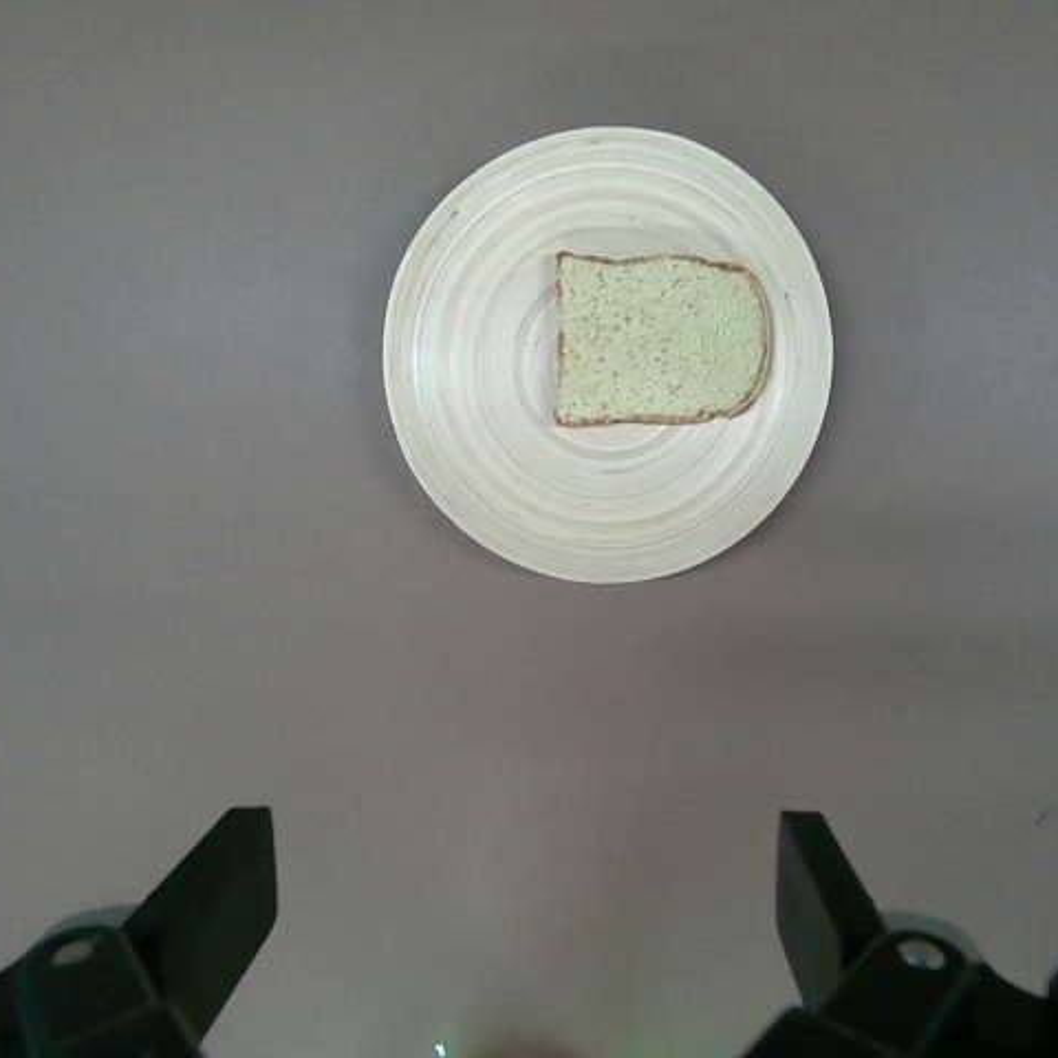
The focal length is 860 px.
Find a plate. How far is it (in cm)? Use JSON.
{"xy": [596, 505], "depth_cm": 60.4}
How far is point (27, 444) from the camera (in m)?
0.639
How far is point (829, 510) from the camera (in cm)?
62.0
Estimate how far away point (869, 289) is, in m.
0.595
